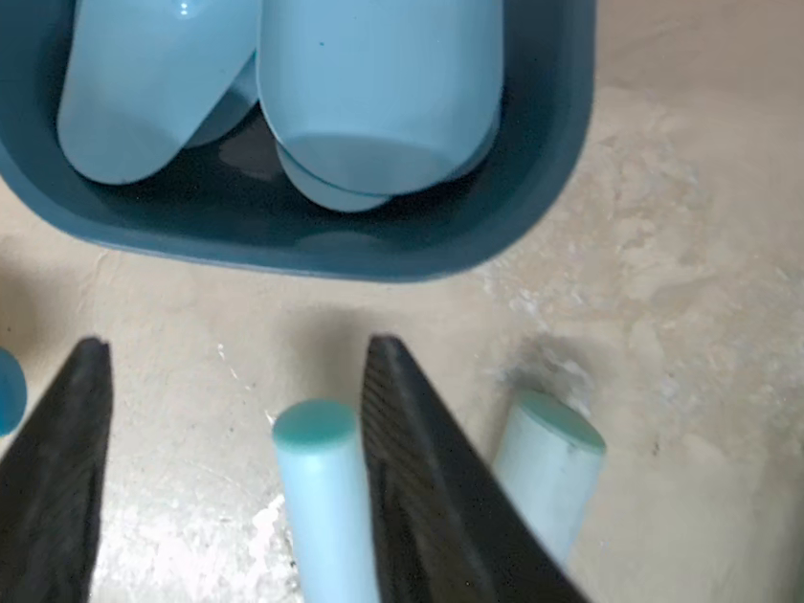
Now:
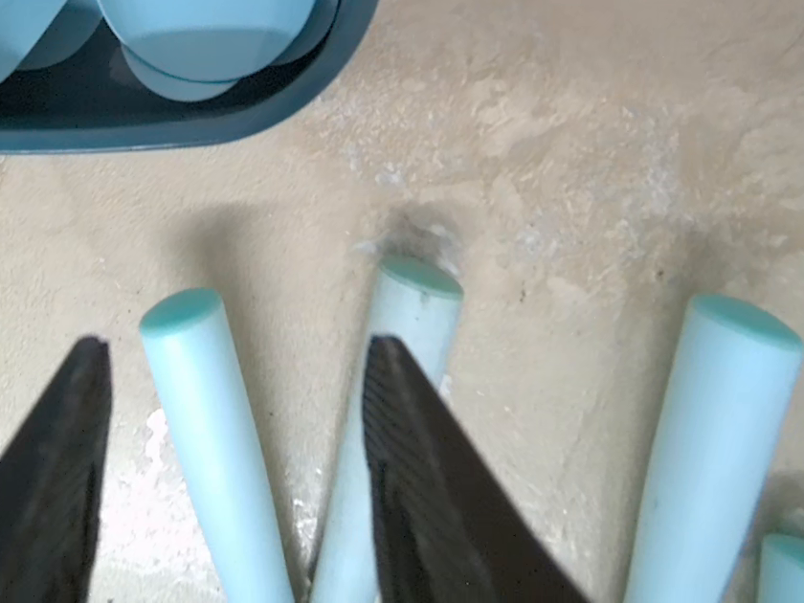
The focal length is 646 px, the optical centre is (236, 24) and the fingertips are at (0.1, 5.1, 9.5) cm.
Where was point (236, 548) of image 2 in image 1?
out of view
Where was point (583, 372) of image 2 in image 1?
[714, 540]
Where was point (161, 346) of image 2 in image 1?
[297, 466]
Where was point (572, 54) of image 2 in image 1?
[727, 204]
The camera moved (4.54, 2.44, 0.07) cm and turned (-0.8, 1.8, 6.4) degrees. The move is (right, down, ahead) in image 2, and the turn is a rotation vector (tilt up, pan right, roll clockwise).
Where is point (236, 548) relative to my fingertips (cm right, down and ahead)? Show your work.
Match in image 1: out of view, so can't triangulate
Estimated depth ≈ 18.5 cm
Right of the camera ≈ 0.0 cm
Down from the camera ≈ 14.1 cm
Offset = (right, down, depth) − fingertips = (0.0, 14.1, 18.5) − (0.1, 5.1, 9.5) = (-0.1, 9.0, 9.0) cm
Between the fingers? no
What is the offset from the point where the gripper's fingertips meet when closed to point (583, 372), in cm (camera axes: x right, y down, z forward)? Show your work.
Match in image 1: (714, 540)
Lens distortion: small
Without the rotation = (714, 540) rotated by (0.8, -1.8, -6.4) degrees = (730, 460)
Parallax in x = 730 − 583 = 147 px
Pixels from centre = 730 − 236 = 494 px
Depth = (focal length × move right − pixels from centre × move ahead) / parallax = (646 × 4.54 − 494 × 0.07) / 147 = (2932.84 − 34.58) / 147 = 2898.26 / 147 = 19.7 cm
Right of the camera ≈ 10.6 cm
Down from the camera ≈ 9.9 cm
Offset = (right, down, depth) − fingertips = (10.6, 9.9, 19.7) − (0.1, 5.1, 9.5) = (10.5, 4.8, 10.2) cm
Between the fingers? no
